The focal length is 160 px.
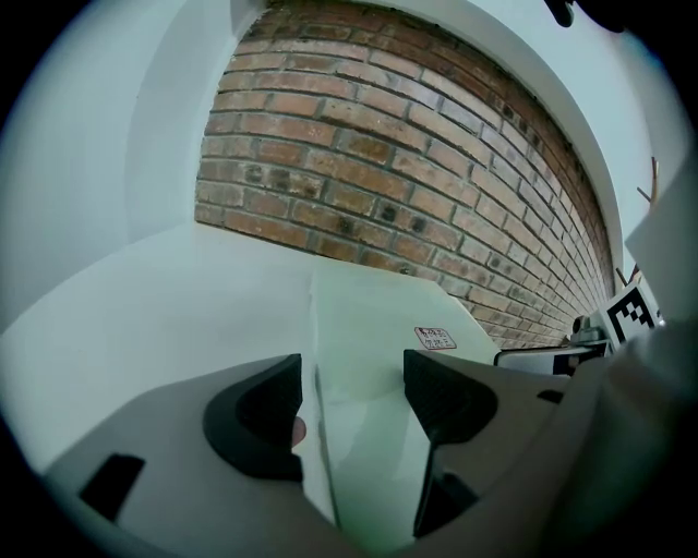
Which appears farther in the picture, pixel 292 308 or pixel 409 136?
pixel 409 136

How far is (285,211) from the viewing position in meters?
0.34

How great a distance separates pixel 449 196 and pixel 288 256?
0.40 metres

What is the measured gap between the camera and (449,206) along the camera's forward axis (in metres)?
0.34

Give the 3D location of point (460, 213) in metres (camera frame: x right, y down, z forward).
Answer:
(0.269, -0.153, 0.344)

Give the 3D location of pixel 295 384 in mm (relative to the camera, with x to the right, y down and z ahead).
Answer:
(-28, 55, 72)

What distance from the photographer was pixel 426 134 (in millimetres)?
271

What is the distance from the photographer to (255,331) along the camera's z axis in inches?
7.49

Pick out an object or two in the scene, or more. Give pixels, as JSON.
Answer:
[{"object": "pack", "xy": [382, 326]}]

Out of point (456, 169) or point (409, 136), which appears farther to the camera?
point (456, 169)

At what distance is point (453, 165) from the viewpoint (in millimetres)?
297

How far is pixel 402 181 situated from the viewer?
0.32m

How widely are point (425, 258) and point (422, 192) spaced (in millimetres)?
161

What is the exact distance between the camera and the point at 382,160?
301 millimetres

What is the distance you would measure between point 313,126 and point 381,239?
0.945ft

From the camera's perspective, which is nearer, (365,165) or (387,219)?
(365,165)

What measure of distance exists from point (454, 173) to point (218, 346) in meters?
0.53

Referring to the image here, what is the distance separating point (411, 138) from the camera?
0.911 ft
